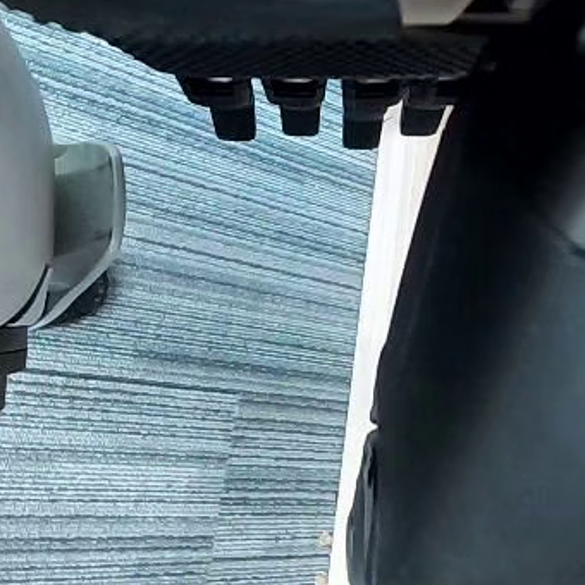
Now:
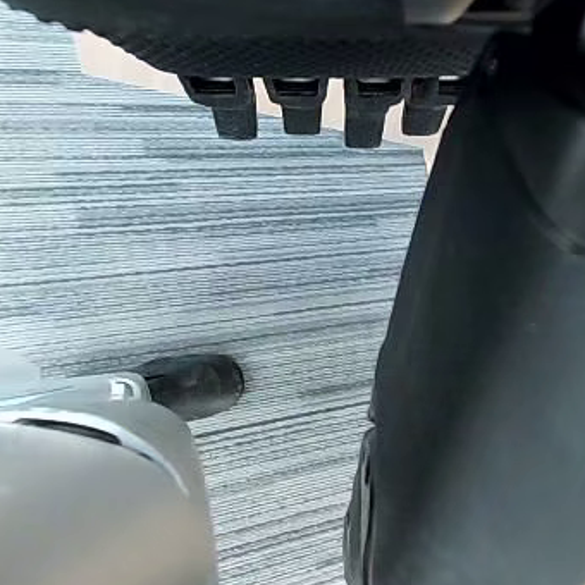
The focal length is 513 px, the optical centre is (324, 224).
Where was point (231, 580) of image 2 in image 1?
out of view
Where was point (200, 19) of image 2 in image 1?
on the gripper
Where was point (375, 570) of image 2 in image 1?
on the gripper
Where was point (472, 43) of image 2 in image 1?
on the gripper
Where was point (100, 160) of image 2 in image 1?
out of view
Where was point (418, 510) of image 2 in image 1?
on the gripper
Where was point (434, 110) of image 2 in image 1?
on the gripper
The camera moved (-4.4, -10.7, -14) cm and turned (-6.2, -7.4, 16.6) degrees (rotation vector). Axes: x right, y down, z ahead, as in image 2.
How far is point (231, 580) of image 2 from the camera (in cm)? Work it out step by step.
Match in image 1: out of view, so can't triangulate
Depth ≈ 54.8 cm
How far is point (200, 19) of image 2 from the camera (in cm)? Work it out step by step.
Match in image 1: it moves with the camera, so can't triangulate
Depth ≈ 6.0 cm
